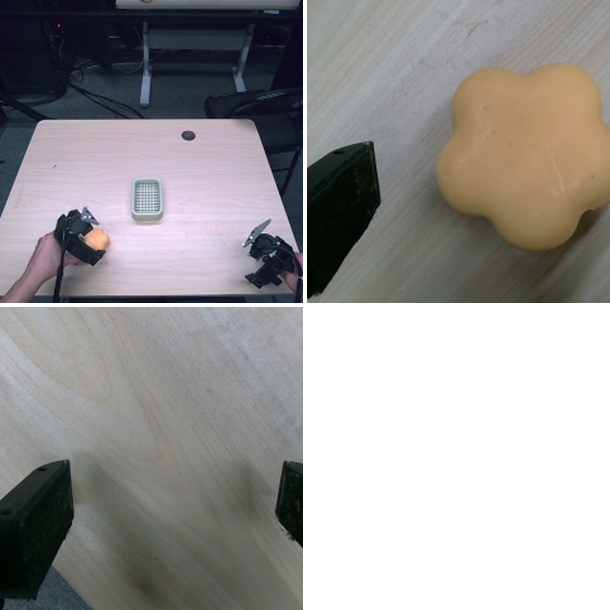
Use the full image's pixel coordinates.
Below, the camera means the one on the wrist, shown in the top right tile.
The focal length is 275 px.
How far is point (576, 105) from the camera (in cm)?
8.8
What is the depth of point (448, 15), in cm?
12.6
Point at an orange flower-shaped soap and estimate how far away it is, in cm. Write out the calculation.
Position in the image: (532, 154)
Opposite edges: (459, 210), (596, 88)
Size in the image = √((596 - 459)² + (210 - 88)²) = 183 px
True size ≈ 6.0 cm
Depth = focal length · true size / size in the image = 275 · 6.0 / 183 = 9.0 cm
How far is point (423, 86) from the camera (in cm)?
12.4
